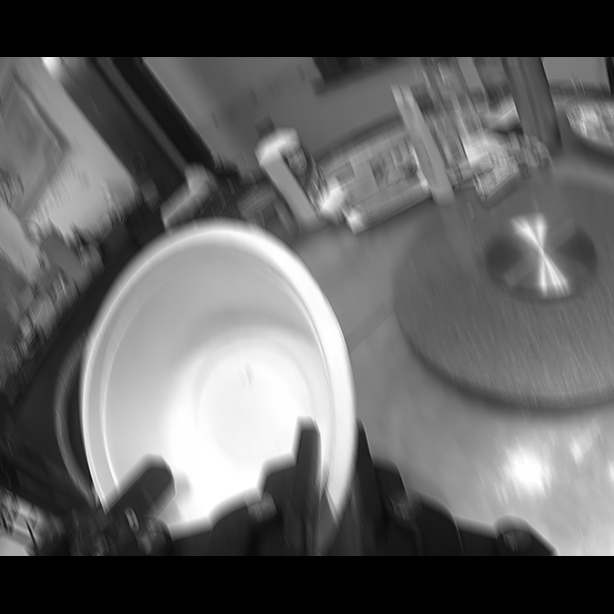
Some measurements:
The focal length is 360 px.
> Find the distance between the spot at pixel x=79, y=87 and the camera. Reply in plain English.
The estimated depth of the spot at pixel x=79, y=87 from the camera is 49.6 in.
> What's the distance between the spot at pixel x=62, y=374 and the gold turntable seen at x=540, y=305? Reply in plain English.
The segment joining the spot at pixel x=62, y=374 and the gold turntable seen at x=540, y=305 has a length of 51.2 in.
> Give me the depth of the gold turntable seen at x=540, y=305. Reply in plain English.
The depth of the gold turntable seen at x=540, y=305 is 10.9 in.
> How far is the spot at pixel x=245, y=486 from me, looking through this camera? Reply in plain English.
From the lens, the spot at pixel x=245, y=486 is about 6.2 in away.
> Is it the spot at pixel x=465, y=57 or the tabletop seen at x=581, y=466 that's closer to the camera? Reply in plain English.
The spot at pixel x=465, y=57 and the tabletop seen at x=581, y=466 differ in depth, and the closer of them is the tabletop seen at x=581, y=466.
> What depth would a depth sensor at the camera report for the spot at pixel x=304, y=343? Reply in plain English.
The camera depth at the spot at pixel x=304, y=343 is 6.1 in.
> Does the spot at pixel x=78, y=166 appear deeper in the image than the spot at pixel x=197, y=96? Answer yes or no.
no
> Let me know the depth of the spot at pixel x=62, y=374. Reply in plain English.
Relative to the camera, the spot at pixel x=62, y=374 sits at a depth of 39.8 in.
